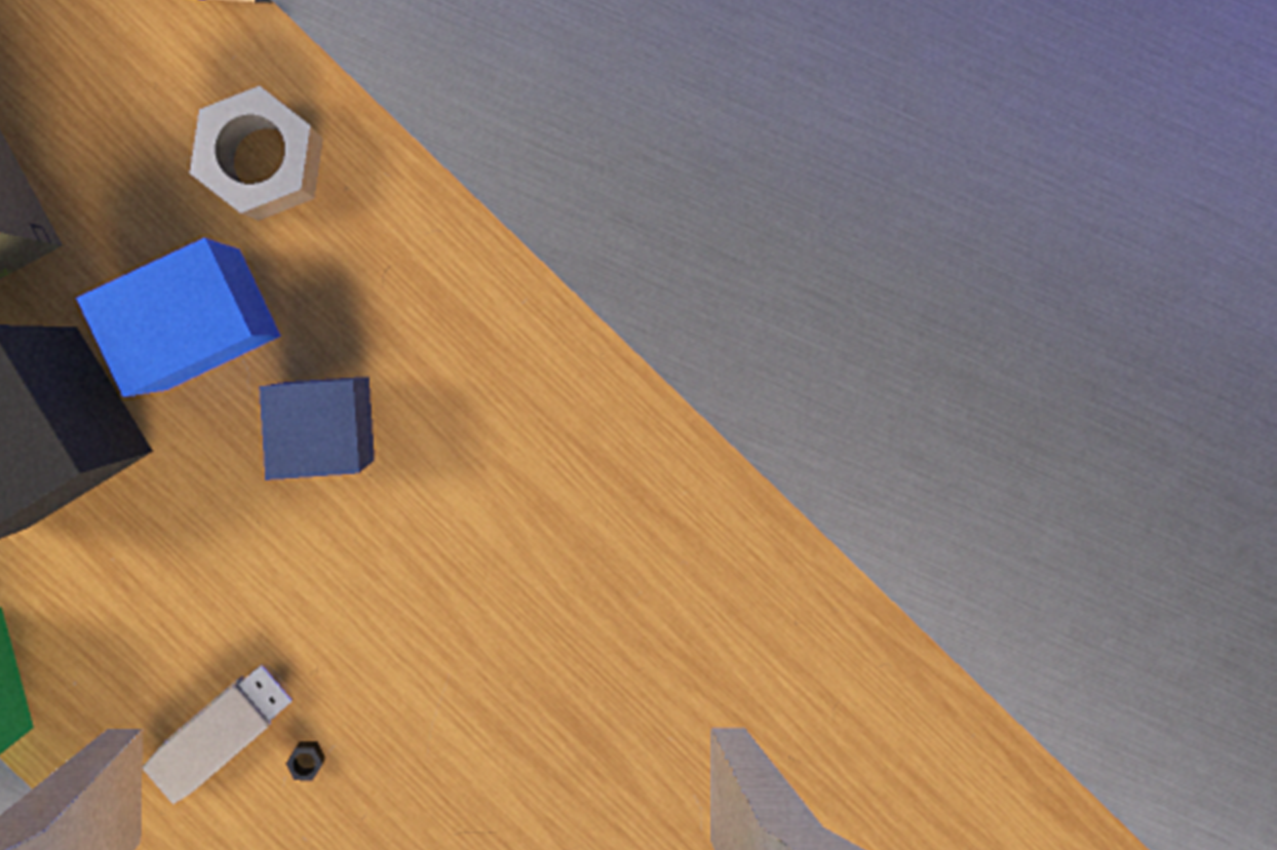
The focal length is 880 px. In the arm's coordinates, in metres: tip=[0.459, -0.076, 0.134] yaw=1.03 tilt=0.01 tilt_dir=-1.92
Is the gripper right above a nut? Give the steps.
Nut: at (302, 770)
Where the gripper would land: (484, 520)
Error right in the image ≈ -0.054 m
Error up in the image ≈ -0.075 m
Image right, in the arm's axes = (cos(yaw), sin(yaw)) = (cos(1.03), sin(1.03)) = (0.515, 0.857)
Image up, in the arm's axes = (-sin(yaw), cos(yaw)) = (-0.857, 0.515)
Move = error right · image right + error up · image up = -0.054 · (0.515, 0.857) + (-0.075) · (-0.857, 0.515) = (0.036, -0.085) m
Target = tip + move = (0.459, -0.076) + (0.036, -0.085) = (0.495, -0.161) m
Distance to move = √(0.036² + (-0.085)²) = 0.092 m
Lined up (within 0.02 m)? 0.092 ≥ 0.02, so no
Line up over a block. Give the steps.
Block: at (317, 428)
Where the gripper would land: (484, 520)
Error right in the image ≈ -0.046 m
Error up in the image ≈ 0.031 m
Image right, in the arm's axes = (cos(yaw), sin(yaw)) = (cos(1.03), sin(1.03)) = (0.515, 0.857)
Image up, in the arm's axes = (-sin(yaw), cos(yaw)) = (-0.857, 0.515)
Move = error right · image right + error up · image up = -0.046 · (0.515, 0.857) + 0.031 · (-0.857, 0.515) = (-0.050, -0.023) m
Target = tip + move = (0.459, -0.076) + (-0.050, -0.023) = (0.409, -0.099) m
Distance to move = √((-0.050)² + (-0.023)²) = 0.055 m
Already lined up (within 0.02 m)? 0.055 ≥ 0.02, so no
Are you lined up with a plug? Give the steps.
Plug: at (218, 731)
Where the gripper would land: (484, 520)
Error right in the image ≈ -0.078 m
Error up in the image ≈ -0.061 m
Image right, in the arm's axes = (cos(yaw), sin(yaw)) = (cos(1.03), sin(1.03)) = (0.515, 0.857)
Image up, in the arm's axes = (-sin(yaw), cos(yaw)) = (-0.857, 0.515)
Move = error right · image right + error up · image up = -0.078 · (0.515, 0.857) + (-0.061) · (-0.857, 0.515) = (0.012, -0.098) m
Target = tip + move = (0.459, -0.076) + (0.012, -0.098) = (0.471, -0.174) m
Distance to move = √(0.012² + (-0.098)²) = 0.099 m
Lined up (within 0.02 m)? 0.099 ≥ 0.02, so no
